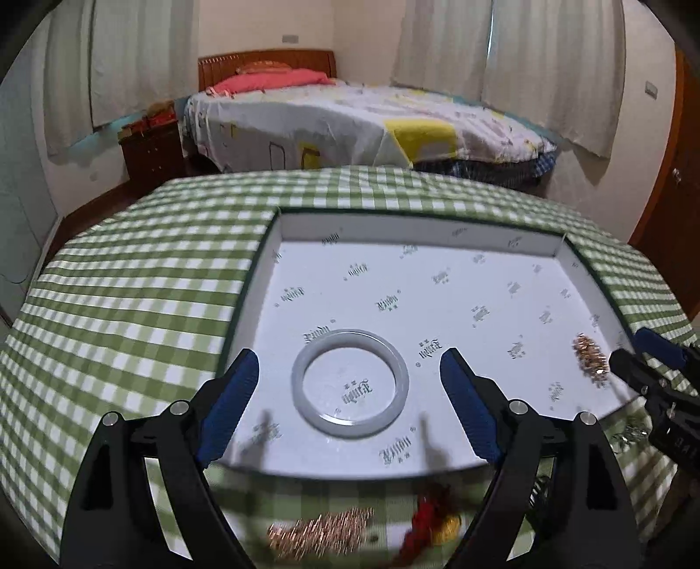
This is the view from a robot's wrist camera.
* **pixel x=488, y=109 depth estimate:** 128.6 cm
* **depth of pixel x=399, y=254:** 24.9 cm
* **pixel x=462, y=460/pixel x=534, y=199 closer to camera:** pixel x=462, y=460
* **depth to pixel x=230, y=155:** 103.9 cm
* **true distance pixel x=512, y=286 to pixel x=230, y=155:** 121.7 cm
* **depth reading for pixel x=512, y=286:** 22.7 cm
